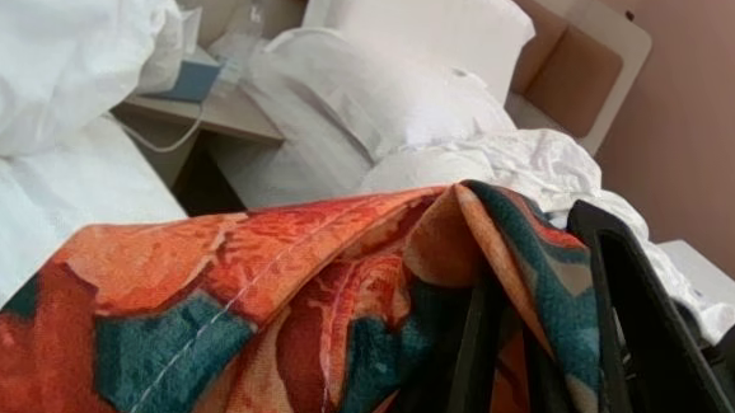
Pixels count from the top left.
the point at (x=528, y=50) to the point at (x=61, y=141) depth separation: 5.2 feet.
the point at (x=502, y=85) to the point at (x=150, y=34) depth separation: 4.3 feet.
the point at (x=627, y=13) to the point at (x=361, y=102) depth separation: 4.0 feet.
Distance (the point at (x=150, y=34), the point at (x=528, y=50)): 5.8 feet.
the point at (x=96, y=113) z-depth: 3.6 feet.
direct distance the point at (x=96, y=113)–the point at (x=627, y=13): 7.5 feet.
